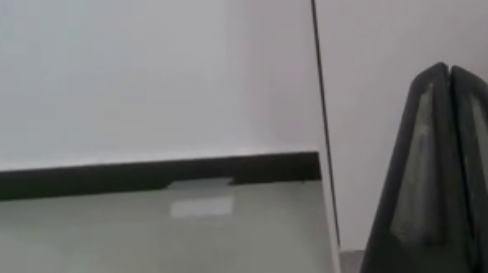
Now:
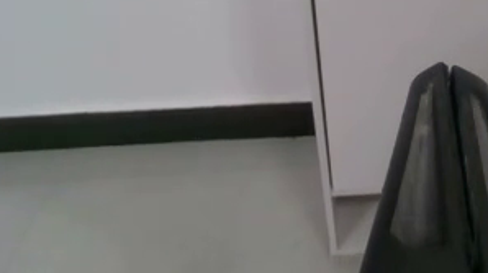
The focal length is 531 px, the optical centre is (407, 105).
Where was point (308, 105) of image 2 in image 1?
[315, 154]
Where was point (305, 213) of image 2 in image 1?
[313, 258]
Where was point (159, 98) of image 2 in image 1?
[178, 150]
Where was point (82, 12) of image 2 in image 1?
[111, 78]
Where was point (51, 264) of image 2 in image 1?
out of view
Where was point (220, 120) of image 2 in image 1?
[233, 168]
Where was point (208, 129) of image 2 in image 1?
[223, 176]
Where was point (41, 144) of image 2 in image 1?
[68, 191]
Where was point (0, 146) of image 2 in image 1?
[31, 193]
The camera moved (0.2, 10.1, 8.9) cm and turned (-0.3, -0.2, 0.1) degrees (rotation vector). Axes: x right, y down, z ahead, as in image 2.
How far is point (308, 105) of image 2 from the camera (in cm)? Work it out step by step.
In image 1: (315, 154)
Lens distortion: small
With the camera's turn undone = (315, 154) rotated by (0.3, 0.2, -0.1) degrees = (317, 151)
Disparity in y = 151 - 105 = 46 px
Pixels from centre = 151 - 105 = 46 px
Depth = (focal length * move down - pixels from centre * move ahead) / disparity = (531 * 10.1 - 46 * 8.9) / 46 = (5363.1 - 409.4) / 46 = 4953.7 / 46 = 107.7 cm
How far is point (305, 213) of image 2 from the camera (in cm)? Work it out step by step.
In image 1: (313, 258)
Lens distortion: small
With the camera's turn undone = (313, 258) rotated by (0.3, 0.2, -0.1) degrees = (315, 255)
Disparity in y = 255 - 213 = 42 px
Pixels from centre = 255 - 105 = 150 px
Depth = (focal length * move down - pixels from centre * move ahead) / disparity = (531 * 10.1 - 150 * 8.9) / 42 = (5363.1 - 1335) / 42 = 4028.1 / 42 = 95.9 cm
